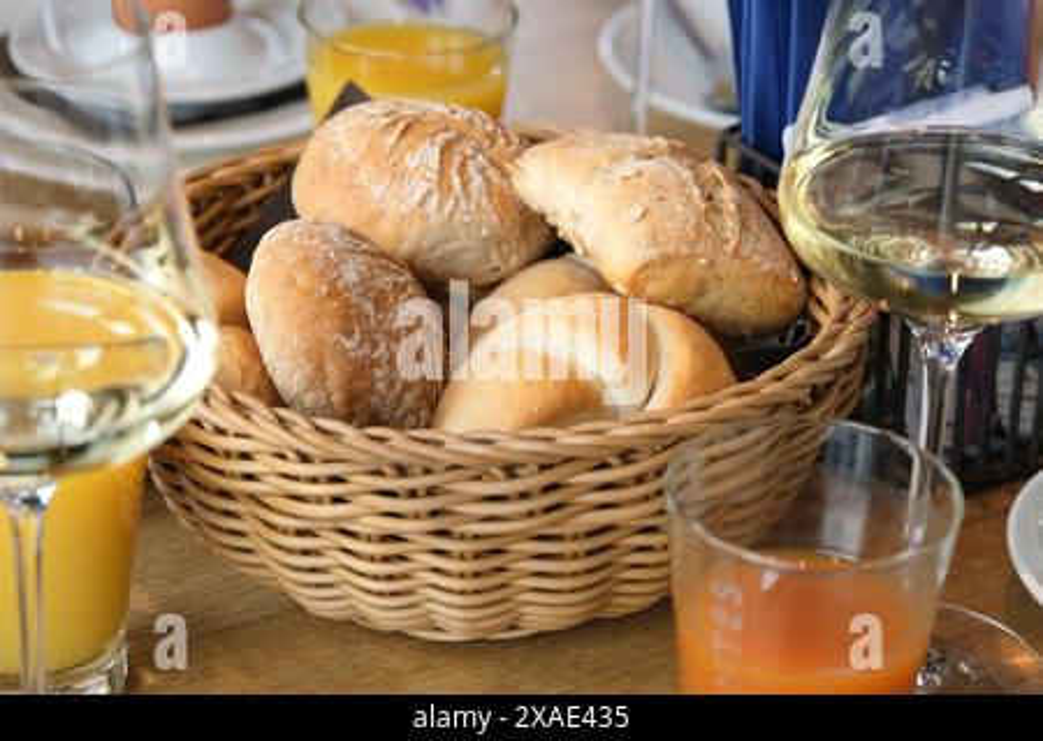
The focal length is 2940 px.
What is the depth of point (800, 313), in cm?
100.7
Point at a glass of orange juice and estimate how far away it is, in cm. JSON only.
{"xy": [807, 559], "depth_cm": 87.7}
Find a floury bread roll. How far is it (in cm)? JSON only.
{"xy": [666, 228], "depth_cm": 97.0}
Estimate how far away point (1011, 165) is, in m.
0.925
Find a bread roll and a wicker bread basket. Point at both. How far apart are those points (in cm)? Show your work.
Bread roll: pixel (582, 367), depth ≈ 92.7 cm
Wicker bread basket: pixel (457, 492), depth ≈ 87.9 cm
Gap in the image plane ≈ 5.4 cm
Depth gap = 92.7 - 87.9 = 4.8 cm
Total distance = sqrt(gap in the image plane^2 + depth gap^2) = sqrt(5.4^2 + 4.8^2) = 7.2 cm
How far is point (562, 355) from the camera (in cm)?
92.9
